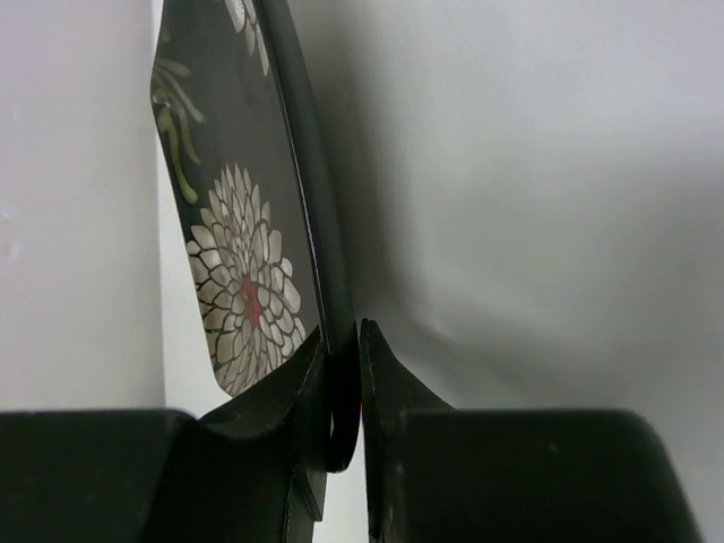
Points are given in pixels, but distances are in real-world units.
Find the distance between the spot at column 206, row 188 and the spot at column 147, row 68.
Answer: roughly 0.255 m
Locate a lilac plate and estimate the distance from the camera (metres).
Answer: no lilac plate in view
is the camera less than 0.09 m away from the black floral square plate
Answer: no
